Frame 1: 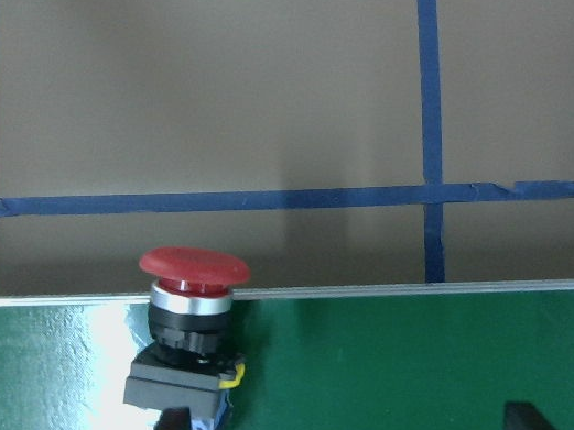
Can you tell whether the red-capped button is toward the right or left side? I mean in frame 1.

left

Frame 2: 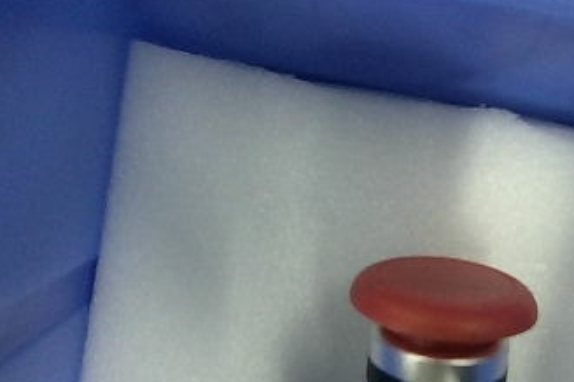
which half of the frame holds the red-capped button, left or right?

right

